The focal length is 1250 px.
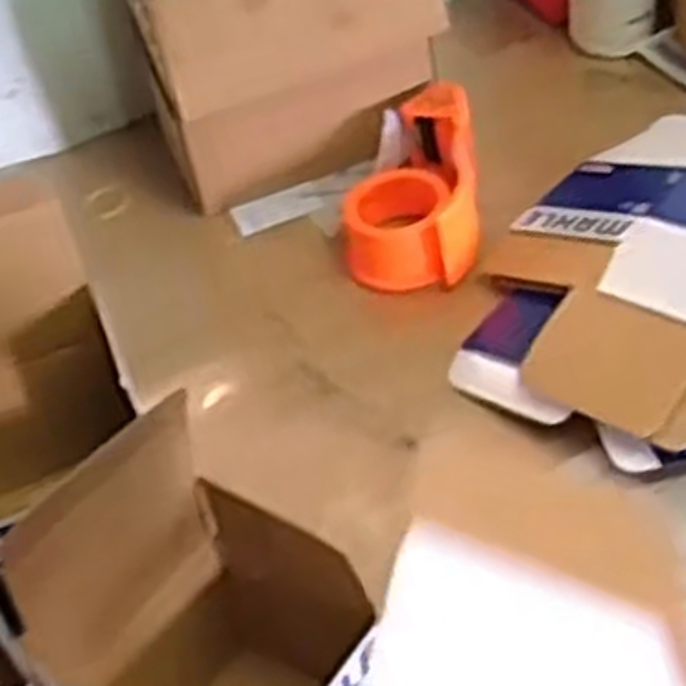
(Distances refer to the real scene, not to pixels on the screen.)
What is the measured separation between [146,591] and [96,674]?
0.122ft

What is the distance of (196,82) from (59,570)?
1.255ft

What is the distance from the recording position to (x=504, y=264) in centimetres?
78.5

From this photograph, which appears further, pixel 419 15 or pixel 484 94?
pixel 484 94

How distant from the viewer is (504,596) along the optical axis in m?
0.365

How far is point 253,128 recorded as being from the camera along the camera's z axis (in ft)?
2.753

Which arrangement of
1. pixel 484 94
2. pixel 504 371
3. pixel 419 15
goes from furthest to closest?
pixel 484 94
pixel 419 15
pixel 504 371

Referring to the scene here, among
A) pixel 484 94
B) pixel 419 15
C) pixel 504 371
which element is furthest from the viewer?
pixel 484 94

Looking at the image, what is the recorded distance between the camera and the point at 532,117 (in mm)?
976

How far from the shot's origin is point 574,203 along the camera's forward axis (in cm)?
80.6

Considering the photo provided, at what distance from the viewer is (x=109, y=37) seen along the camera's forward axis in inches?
35.29

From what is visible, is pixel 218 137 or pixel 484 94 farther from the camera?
pixel 484 94

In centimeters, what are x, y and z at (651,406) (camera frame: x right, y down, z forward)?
(16.6, 3.4, 66.8)

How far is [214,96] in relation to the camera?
31.83 inches

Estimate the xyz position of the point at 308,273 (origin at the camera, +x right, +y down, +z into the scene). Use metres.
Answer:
(-0.022, -0.047, 0.827)

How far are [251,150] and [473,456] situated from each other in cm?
27.7

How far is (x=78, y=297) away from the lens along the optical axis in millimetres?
652

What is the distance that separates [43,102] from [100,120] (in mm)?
45

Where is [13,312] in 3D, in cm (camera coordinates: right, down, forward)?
(-16.4, -1.7, 63.8)

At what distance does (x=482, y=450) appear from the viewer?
71.0cm

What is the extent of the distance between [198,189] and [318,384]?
0.183m

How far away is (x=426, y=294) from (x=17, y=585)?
35.9 cm
